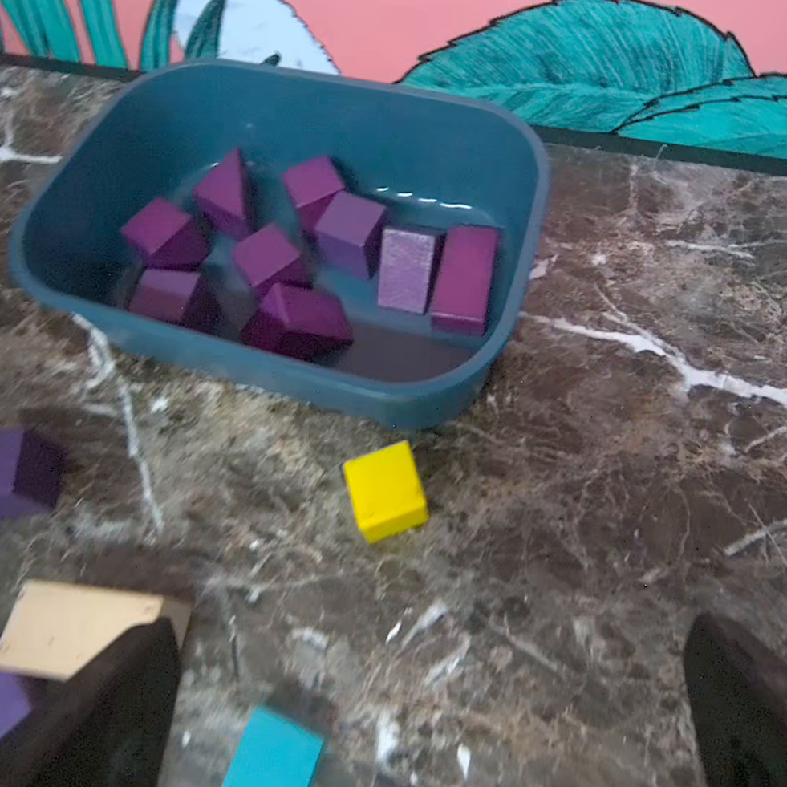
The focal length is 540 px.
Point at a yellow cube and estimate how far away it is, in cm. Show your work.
Location: (385, 490)
Endpoints: (351, 503), (421, 482)
Span in pixels = √((421 - 351)² + (503 - 482)²) = 73 px
Actual span ≈ 3.1 cm
Depth = focal length × actual span / span in pixels = 540 × 3.1 / 73 = 22.9 cm
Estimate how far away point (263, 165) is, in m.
0.35
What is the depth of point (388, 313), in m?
0.30
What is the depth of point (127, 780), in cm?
8.2
